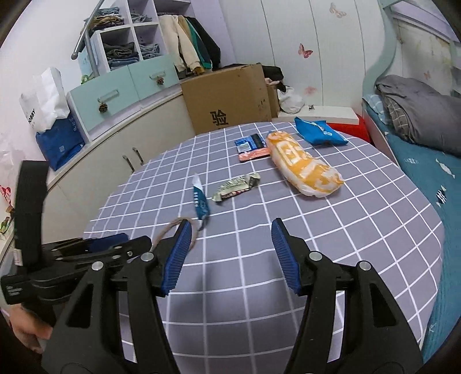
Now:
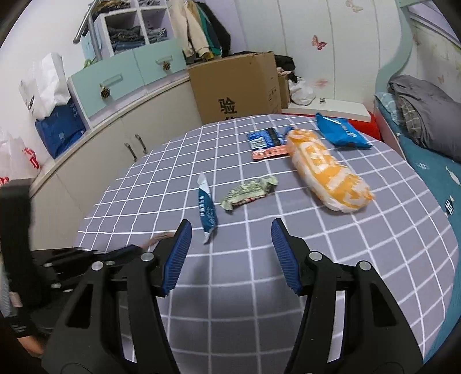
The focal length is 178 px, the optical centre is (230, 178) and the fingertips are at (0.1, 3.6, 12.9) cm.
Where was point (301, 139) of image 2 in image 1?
[277, 139]
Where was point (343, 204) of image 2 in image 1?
[316, 190]
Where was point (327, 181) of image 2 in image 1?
[299, 171]
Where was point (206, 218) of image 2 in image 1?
[200, 208]
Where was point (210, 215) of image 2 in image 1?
[203, 206]
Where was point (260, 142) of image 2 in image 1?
[245, 146]
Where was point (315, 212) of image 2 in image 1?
[293, 199]
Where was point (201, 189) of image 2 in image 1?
[195, 186]
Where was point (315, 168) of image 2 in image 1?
[290, 161]
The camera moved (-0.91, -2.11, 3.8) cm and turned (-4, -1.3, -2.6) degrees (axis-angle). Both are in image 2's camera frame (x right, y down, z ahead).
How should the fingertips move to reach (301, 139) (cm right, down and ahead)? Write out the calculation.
In image 1: (277, 139)
Lens distortion: too large to triangulate
Depth: about 19.1 cm
Right of the camera: about 8.2 cm
Down from the camera: about -4.5 cm
Offset = (right, down, depth) - fingertips = (8.2, -4.5, 19.1) - (0.1, 3.6, 12.9) = (8.1, -8.1, 6.2) cm
Between the fingers? no
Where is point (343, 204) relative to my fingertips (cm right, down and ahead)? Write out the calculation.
In image 1: (316, 190)
Lens distortion: too large to triangulate
Depth: about 14.9 cm
Right of the camera: about 11.1 cm
Down from the camera: about 2.7 cm
Offset = (right, down, depth) - fingertips = (11.1, 2.7, 14.9) - (0.1, 3.6, 12.9) = (11.0, -0.9, 2.0) cm
Between the fingers? no
